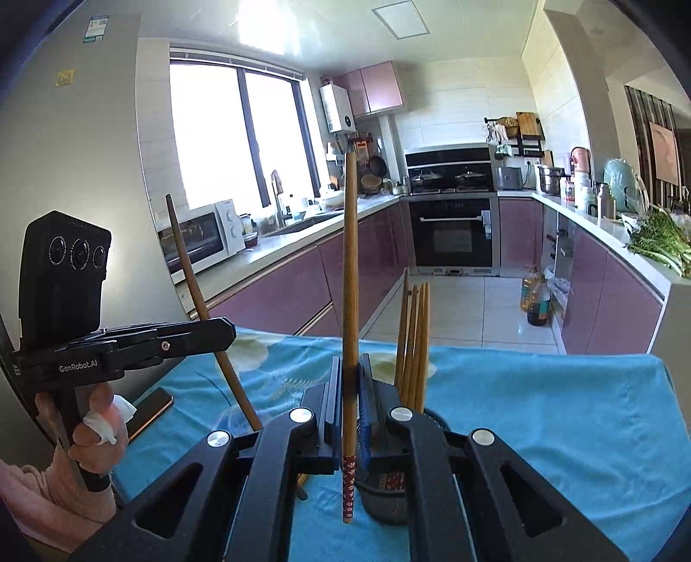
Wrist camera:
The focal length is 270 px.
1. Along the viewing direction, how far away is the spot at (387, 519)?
0.6ft
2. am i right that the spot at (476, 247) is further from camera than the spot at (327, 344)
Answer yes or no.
Yes
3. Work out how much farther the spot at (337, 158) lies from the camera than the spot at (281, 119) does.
1.1ft
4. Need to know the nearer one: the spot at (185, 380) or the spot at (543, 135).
The spot at (185, 380)
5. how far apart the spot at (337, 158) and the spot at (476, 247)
5.0ft
